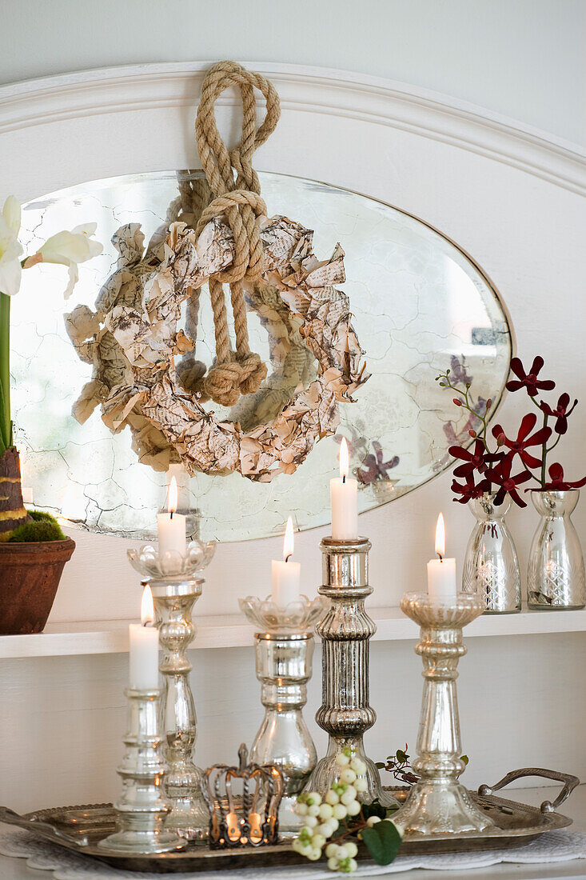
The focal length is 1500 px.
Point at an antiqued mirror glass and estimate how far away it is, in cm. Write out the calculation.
Location: (388, 323)
Opposite edges: (15, 394), (508, 334)
Size in the image = √((508 - 15)² + (394 - 334)²) = 497 px
True size ≈ 60.4 cm
Depth = focal length · true size / size in the image = 1500 · 60.4 / 497 = 182.3 cm
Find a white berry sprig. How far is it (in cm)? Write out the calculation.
Location: (343, 821)
Opposite edges: (336, 755), (355, 870)
Size in the image = √((355 - 336)² + (870 - 755)²) = 117 px
True size ≈ 11.6 cm
Depth = focal length · true size / size in the image = 1500 · 11.6 / 117 = 148.7 cm
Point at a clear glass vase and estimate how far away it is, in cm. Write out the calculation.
Location: (556, 554)
Opposite edges: (556, 492), (556, 610)
Size in the image = 610 - 492 = 118 px
True size ≈ 14.1 cm
Depth = focal length · true size / size in the image = 1500 · 14.1 / 118 = 179.2 cm
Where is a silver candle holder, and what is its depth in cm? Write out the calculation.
Location: (175, 674)
Opposite edges: (169, 552), (189, 839)
Size in the image = √((189 - 169)² + (839 - 552)²) = 288 px
True size ≈ 30.7 cm
Depth = focal length · true size / size in the image = 1500 · 30.7 / 288 = 159.9 cm
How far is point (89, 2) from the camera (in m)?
1.790
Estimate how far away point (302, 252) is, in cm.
175.3
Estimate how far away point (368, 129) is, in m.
1.853
